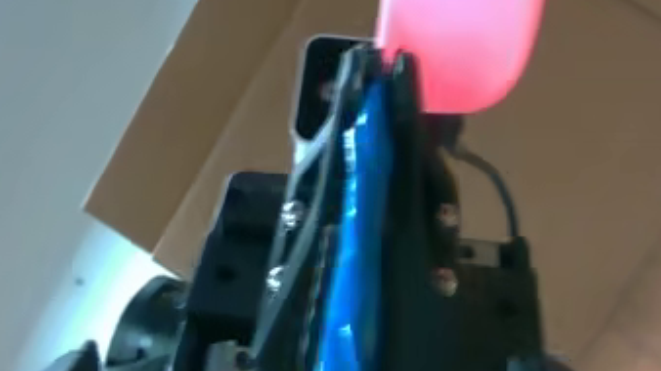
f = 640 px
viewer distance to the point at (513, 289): 19 cm
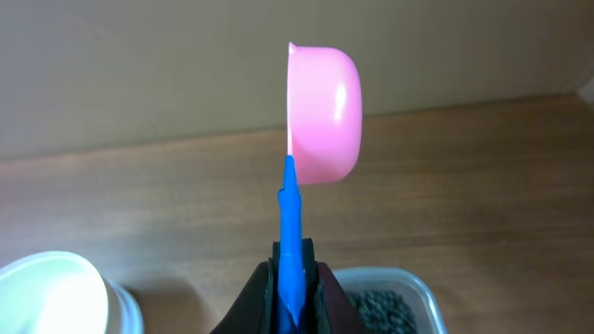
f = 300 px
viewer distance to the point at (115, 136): 54 cm
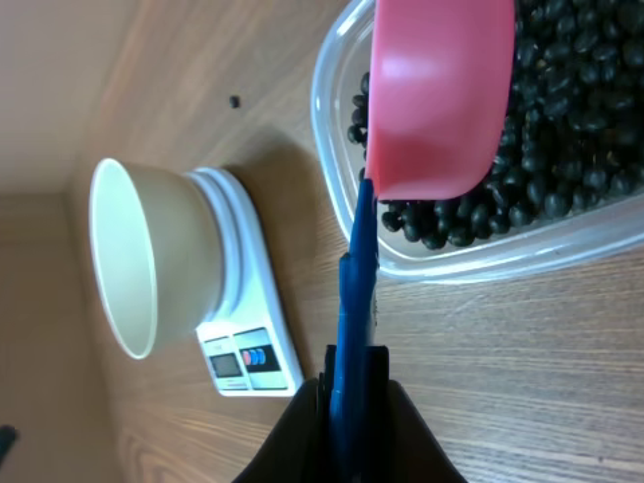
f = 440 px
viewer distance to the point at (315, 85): 19 cm
